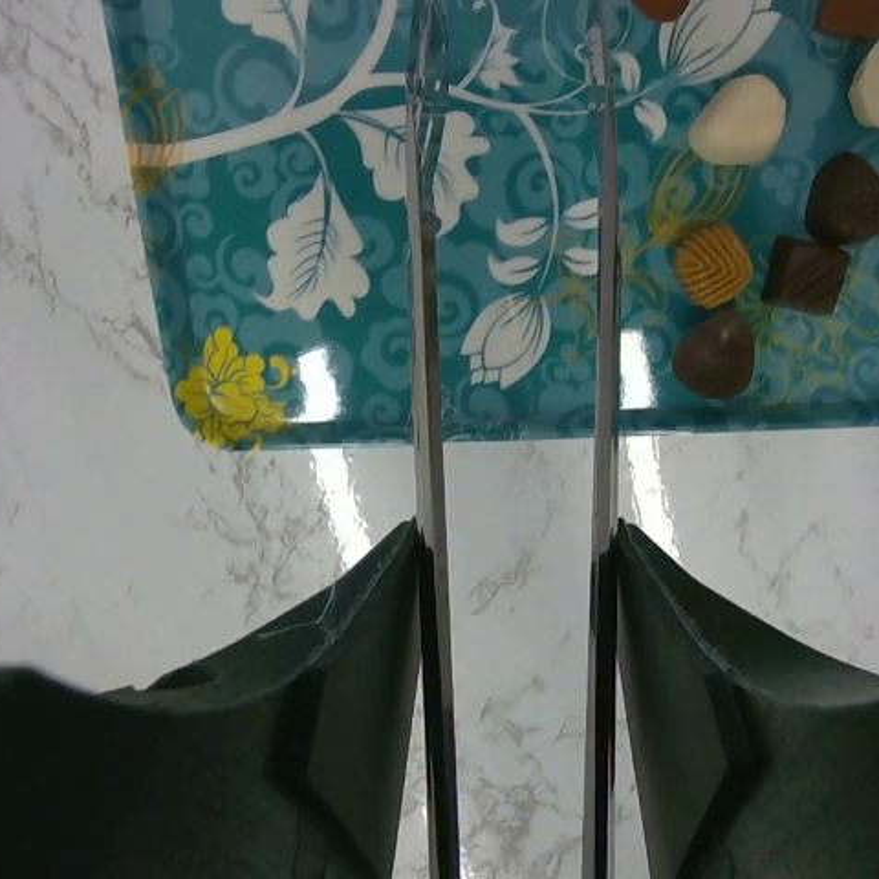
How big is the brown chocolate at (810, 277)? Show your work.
True size ~ 2.7 cm
Endpoints: (769, 268), (842, 285)
Size in the image = sqrt((842 - 769)**2 + (285 - 268)**2) = 75 px
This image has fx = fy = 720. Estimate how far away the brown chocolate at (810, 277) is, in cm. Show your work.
Depth = focal length * true size / size in the image = 720 * 2.7 / 75 = 25.9 cm
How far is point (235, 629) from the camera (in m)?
0.339
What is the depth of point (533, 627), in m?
0.332
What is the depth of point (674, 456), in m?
0.309
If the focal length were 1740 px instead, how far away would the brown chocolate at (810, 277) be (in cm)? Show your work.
Depth = focal length * true size / size in the image = 1740 * 2.7 / 75 = 62.6 cm
